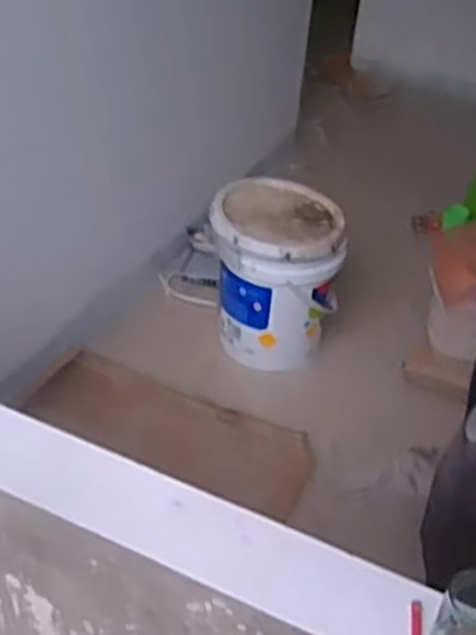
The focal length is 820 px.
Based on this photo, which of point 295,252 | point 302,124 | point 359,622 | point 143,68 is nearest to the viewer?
point 359,622

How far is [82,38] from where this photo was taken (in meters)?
1.86

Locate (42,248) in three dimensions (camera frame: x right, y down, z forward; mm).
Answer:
(-445, -154, 1894)

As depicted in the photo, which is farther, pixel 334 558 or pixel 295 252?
pixel 295 252

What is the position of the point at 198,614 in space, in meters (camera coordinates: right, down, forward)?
(-0.047, 0.348, 0.941)

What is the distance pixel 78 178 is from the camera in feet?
6.37

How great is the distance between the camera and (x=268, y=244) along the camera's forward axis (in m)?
1.73

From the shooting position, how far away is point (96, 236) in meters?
2.00

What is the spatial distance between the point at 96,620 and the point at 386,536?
683 millimetres

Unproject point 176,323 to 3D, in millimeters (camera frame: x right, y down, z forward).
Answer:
(-162, 18, 2184)

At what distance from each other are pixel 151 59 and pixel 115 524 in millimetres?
1362

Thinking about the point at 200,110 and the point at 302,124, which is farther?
the point at 302,124

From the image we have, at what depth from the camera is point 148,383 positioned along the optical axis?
1.78 meters

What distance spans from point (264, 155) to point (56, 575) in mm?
1549

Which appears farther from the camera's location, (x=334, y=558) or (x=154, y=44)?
(x=154, y=44)

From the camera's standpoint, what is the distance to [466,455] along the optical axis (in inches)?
44.43

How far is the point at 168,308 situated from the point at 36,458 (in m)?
1.16

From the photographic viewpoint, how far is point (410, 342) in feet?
6.67

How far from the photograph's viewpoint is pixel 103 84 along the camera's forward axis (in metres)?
1.94

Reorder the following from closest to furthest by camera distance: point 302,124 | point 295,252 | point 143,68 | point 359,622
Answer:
point 359,622 → point 295,252 → point 143,68 → point 302,124

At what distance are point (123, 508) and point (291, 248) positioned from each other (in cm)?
88.3

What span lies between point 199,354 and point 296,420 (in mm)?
368

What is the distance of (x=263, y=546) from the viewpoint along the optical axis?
930 millimetres
